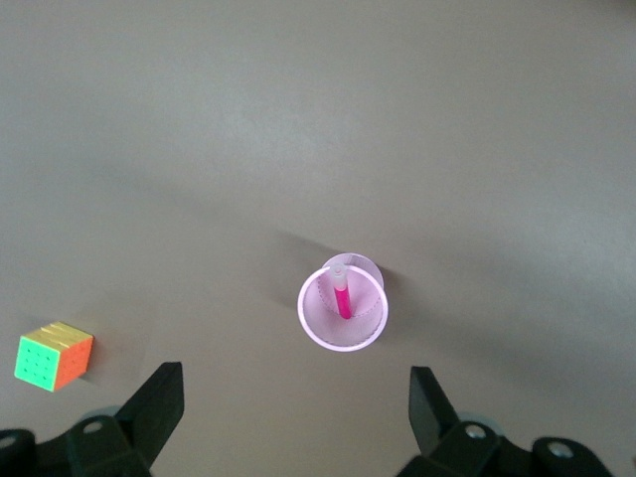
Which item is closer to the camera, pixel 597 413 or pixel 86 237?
pixel 597 413

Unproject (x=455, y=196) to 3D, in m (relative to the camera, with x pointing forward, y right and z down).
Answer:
(0.441, 0.155, -0.053)

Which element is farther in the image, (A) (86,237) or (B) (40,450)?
(A) (86,237)

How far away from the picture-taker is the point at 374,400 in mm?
491

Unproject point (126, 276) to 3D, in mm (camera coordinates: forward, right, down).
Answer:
(524, -265, 47)

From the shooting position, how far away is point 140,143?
0.494 m

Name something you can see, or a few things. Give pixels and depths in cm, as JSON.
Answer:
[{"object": "cup", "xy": [317, 334], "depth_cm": 39.8}, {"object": "marker", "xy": [341, 297], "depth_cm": 40.7}]

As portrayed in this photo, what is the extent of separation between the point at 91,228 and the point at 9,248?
140 millimetres

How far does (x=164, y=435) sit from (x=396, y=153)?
382 mm

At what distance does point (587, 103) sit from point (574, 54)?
0.176 ft

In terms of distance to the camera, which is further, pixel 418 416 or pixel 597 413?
pixel 597 413

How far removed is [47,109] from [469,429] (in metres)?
0.616

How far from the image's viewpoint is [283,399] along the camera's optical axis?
0.512 metres

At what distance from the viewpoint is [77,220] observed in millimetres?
524

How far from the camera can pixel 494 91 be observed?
42.0cm

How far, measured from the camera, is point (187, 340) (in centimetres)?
52.2

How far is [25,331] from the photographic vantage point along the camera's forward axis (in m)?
0.564

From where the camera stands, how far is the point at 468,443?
9.9cm
